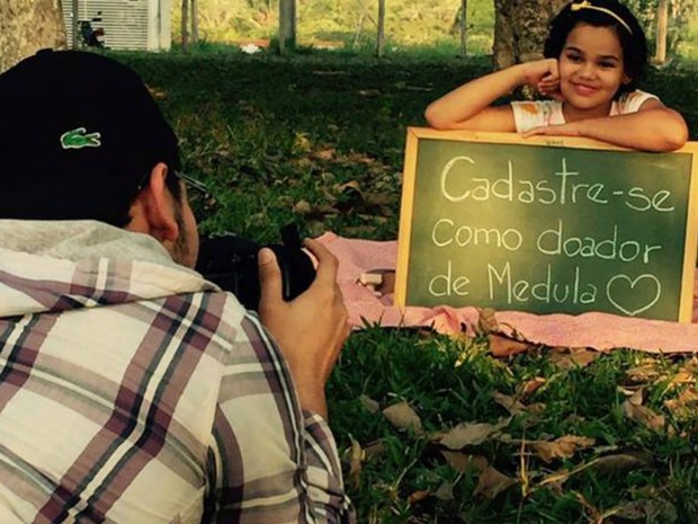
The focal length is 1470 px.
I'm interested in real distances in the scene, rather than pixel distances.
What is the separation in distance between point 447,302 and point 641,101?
0.92 metres

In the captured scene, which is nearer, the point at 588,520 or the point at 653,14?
the point at 588,520

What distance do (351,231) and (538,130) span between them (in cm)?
146

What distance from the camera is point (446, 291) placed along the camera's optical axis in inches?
191

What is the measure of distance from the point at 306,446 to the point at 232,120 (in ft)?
27.0

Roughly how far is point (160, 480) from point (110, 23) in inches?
1405

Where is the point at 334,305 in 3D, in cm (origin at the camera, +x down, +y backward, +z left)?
(6, -210, 2)

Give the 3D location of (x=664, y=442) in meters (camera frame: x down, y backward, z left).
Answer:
(0.41, -3.34, -0.72)

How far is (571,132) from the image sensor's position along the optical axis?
482 centimetres

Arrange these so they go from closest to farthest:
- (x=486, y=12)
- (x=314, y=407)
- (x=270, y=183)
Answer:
(x=314, y=407), (x=270, y=183), (x=486, y=12)

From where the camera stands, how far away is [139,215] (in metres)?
1.89

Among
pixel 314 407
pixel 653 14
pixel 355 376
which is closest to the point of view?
pixel 314 407

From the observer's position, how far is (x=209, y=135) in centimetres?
891

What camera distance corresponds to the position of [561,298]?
191 inches

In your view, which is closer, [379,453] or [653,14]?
[379,453]

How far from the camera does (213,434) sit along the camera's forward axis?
5.66 feet

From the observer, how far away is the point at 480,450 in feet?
10.7

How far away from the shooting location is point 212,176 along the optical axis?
7473 millimetres

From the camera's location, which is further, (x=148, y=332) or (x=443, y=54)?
(x=443, y=54)

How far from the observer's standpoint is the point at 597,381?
382 cm

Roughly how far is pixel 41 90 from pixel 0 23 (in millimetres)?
5946

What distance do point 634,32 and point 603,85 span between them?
0.22m

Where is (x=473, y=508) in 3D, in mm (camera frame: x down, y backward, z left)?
(496, -2959, -250)
